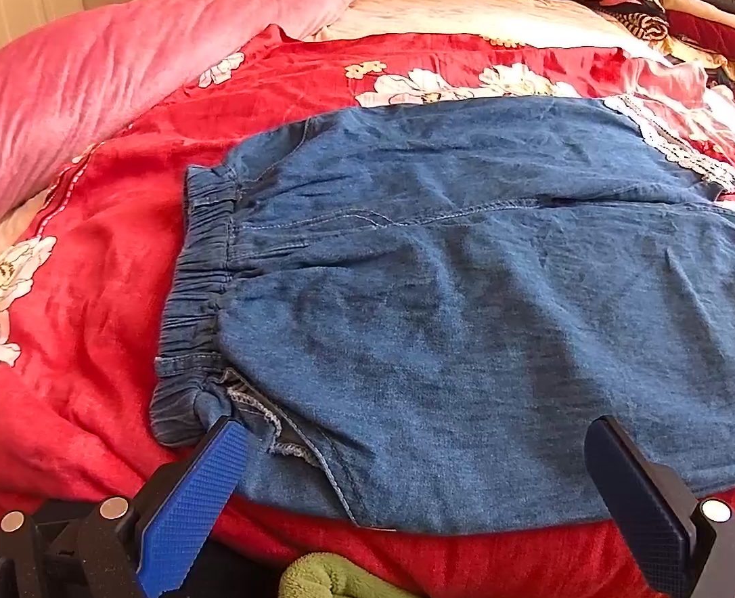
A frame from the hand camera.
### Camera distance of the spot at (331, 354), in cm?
About 19.4 cm

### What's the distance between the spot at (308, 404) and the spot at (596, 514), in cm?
About 13.7 cm

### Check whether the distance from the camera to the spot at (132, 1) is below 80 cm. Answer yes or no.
Yes

